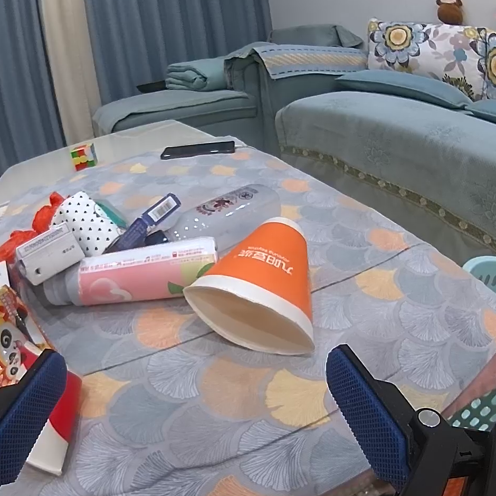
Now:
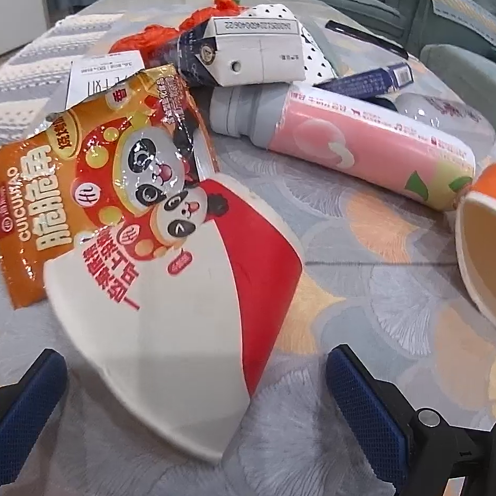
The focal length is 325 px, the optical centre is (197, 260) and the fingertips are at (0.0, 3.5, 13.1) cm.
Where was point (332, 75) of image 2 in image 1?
[117, 234]
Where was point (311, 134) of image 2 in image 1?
[98, 290]
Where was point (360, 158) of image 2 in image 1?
[131, 291]
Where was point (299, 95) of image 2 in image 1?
[85, 268]
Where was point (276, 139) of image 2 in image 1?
[83, 300]
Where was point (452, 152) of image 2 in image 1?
[191, 254]
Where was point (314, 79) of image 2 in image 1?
[104, 245]
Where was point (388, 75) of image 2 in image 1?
[142, 220]
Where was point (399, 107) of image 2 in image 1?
[170, 232]
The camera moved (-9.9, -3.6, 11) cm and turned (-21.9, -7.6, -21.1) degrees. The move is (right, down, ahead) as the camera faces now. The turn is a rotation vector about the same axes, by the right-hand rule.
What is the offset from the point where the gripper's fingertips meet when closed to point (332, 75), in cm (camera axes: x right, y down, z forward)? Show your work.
Same point in image 1: (117, 234)
Lens distortion: too large to triangulate
Estimated depth ~ 18.5 cm
Right of the camera ~ 9.3 cm
Down from the camera ~ -12.8 cm
Offset = (right, down, depth) - fingertips = (9.3, -12.8, 18.5) - (0.0, 3.5, 13.1) = (9.3, -16.3, 5.4) cm
Between the fingers? no
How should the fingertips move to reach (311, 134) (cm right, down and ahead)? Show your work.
Same point in image 1: (98, 290)
Lens distortion: too large to triangulate
Estimated depth ~ 16.2 cm
Right of the camera ~ 6.3 cm
Down from the camera ~ -6.9 cm
Offset = (right, down, depth) - fingertips = (6.3, -6.9, 16.2) - (0.0, 3.5, 13.1) = (6.3, -10.4, 3.1) cm
Between the fingers? no
